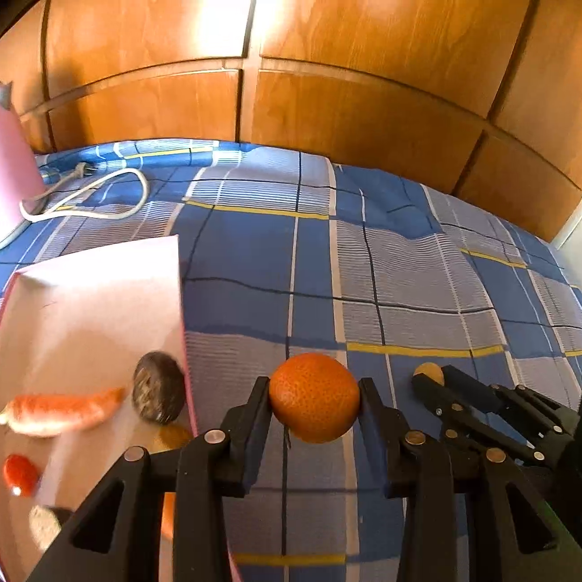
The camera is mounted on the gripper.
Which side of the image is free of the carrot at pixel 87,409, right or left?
Right.
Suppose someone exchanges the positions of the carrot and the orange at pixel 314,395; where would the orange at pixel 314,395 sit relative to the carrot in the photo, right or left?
Left.
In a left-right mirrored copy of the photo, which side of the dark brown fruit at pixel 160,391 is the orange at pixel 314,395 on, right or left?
Left.
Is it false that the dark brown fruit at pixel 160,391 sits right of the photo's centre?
Yes.
